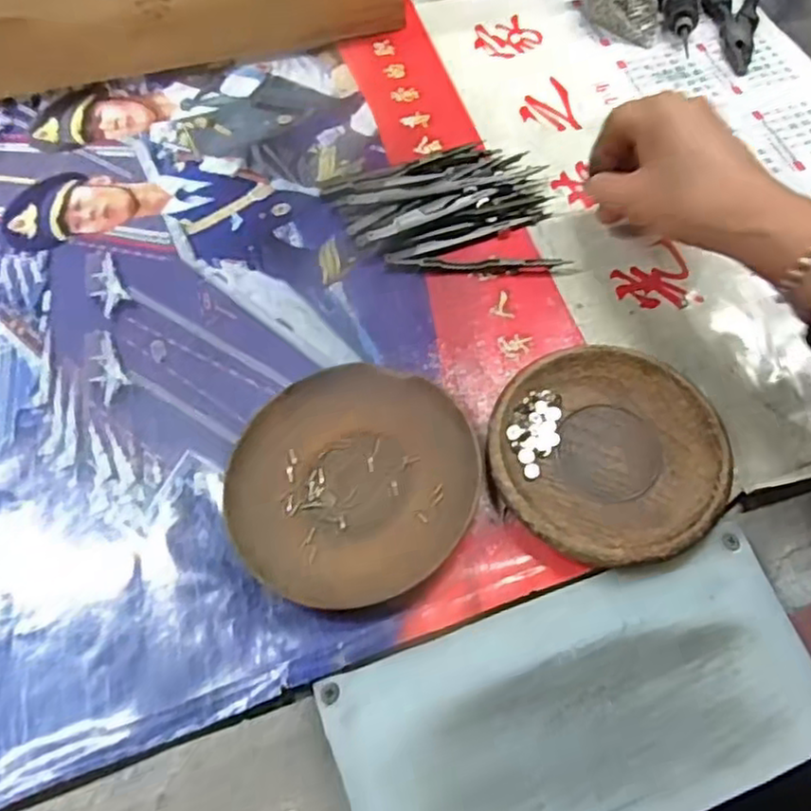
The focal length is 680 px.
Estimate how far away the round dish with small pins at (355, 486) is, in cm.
32.6
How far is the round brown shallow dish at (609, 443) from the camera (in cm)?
33.8
